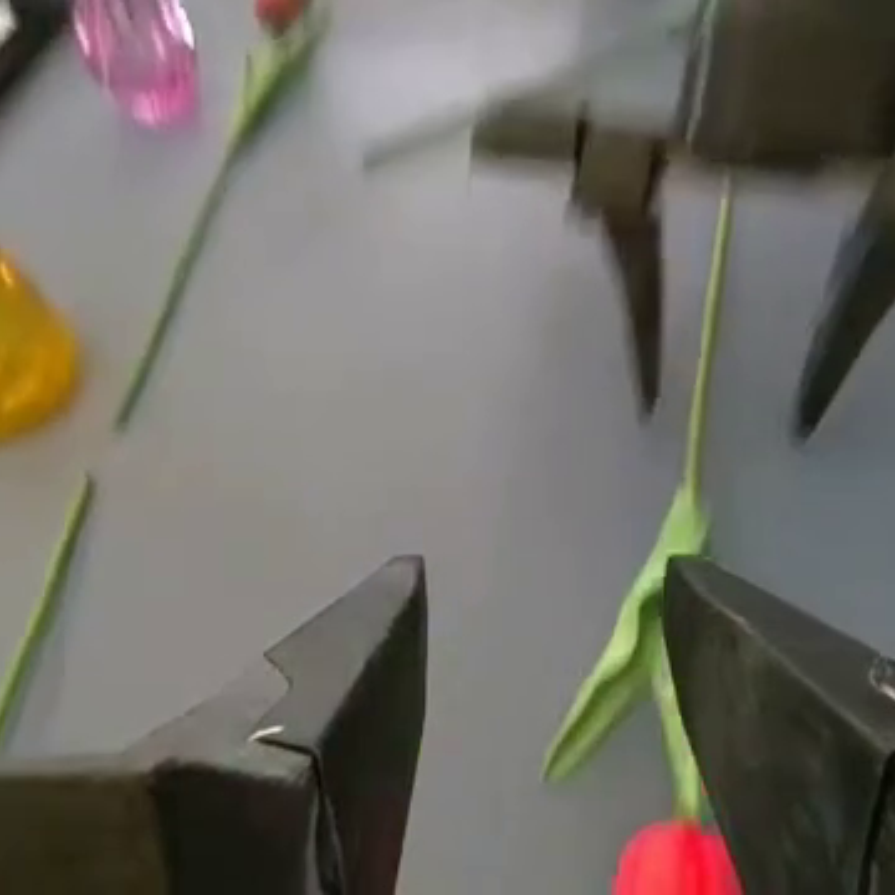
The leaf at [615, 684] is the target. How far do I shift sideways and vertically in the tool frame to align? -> Right: 3.3 cm, then down: 9.4 cm.
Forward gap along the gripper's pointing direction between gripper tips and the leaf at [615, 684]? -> 10.9 cm.
